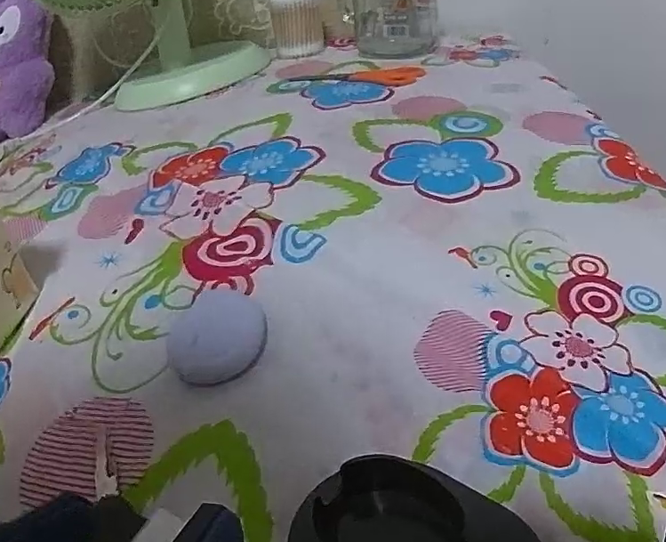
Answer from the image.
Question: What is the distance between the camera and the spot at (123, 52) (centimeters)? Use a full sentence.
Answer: As far as I can tell, the spot at (123, 52) is 64.4 cm from the camera.

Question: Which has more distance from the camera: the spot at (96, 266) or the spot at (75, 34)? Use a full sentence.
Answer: Depth comparison of the spot at (75, 34) and the spot at (96, 266): the farther is the spot at (75, 34).

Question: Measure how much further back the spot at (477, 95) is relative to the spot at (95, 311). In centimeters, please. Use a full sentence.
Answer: Along the viewing axis, the spot at (477, 95) lies beyond the spot at (95, 311) by 15.7 cm.

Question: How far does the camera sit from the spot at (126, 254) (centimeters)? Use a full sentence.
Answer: From the lens, the spot at (126, 254) is about 28.0 cm away.

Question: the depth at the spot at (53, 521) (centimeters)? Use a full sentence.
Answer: The z-distance from the camera to the spot at (53, 521) is 12.2 cm.

